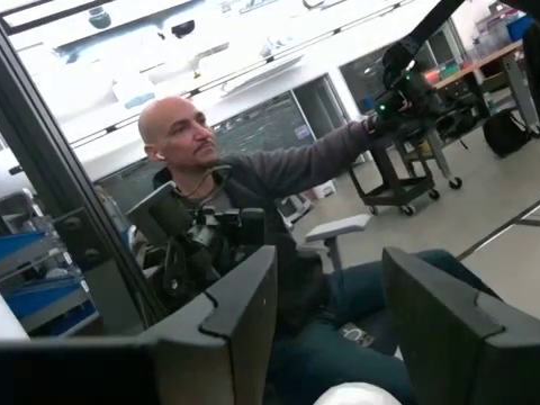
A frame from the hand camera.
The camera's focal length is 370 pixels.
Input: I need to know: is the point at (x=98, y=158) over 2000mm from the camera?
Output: Yes.
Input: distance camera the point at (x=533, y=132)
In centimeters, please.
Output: 345cm.
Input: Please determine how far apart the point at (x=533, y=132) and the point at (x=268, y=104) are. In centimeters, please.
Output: 308cm.
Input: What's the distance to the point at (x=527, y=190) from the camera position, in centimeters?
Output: 260cm.
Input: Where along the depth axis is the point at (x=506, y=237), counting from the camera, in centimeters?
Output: 217cm.
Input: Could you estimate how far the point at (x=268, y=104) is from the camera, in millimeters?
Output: 4852mm.
